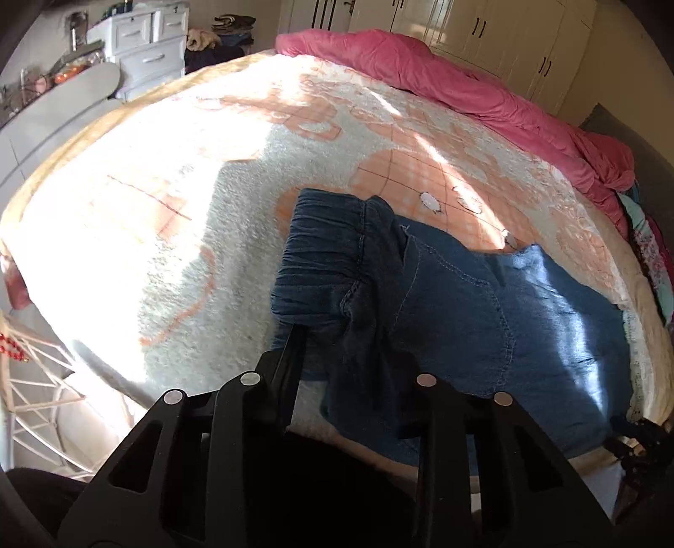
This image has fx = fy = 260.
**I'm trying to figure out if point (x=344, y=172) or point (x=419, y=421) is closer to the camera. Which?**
point (x=419, y=421)

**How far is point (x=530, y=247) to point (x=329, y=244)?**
243 mm

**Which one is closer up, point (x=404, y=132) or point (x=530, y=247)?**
point (x=530, y=247)

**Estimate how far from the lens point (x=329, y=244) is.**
128 mm

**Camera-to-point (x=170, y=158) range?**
230 mm

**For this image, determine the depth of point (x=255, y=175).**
232 mm

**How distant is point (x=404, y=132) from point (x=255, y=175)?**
280 mm

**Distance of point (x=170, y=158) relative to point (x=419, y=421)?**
318 mm

